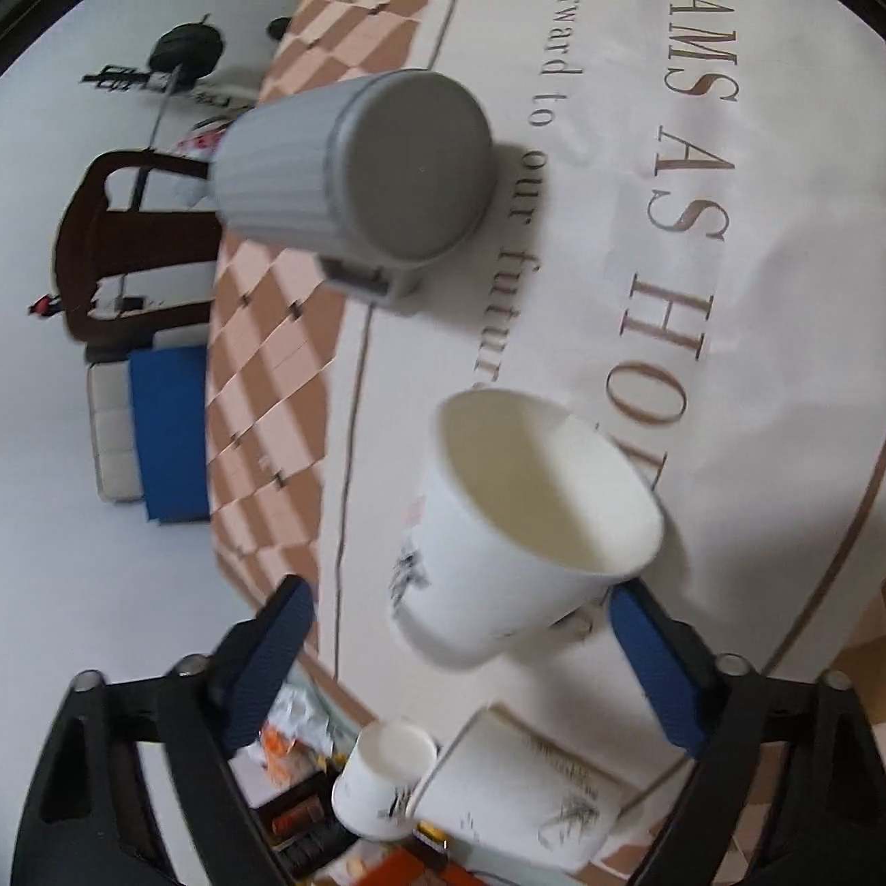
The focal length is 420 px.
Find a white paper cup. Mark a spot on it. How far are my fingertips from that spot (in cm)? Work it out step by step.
Where the fingertips would meet: pixel (458, 570), depth: about 13.1 cm
White paper cup: pixel (502, 546), depth: about 9.2 cm
Forward = object depth - fingertip depth = 9.2 - 13.1 = -3.9 cm
Right of the fingertips: about 1.0 cm
Down from the fingertips: about -1.6 cm
Distance = sqrt(forward^2 + right^2 + down^2) = sqrt((-3.9)^2 + 1.0^2 + (-1.6)^2) = 4.3 cm
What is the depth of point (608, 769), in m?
0.160
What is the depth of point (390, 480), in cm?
21.2
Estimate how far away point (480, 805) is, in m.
0.137
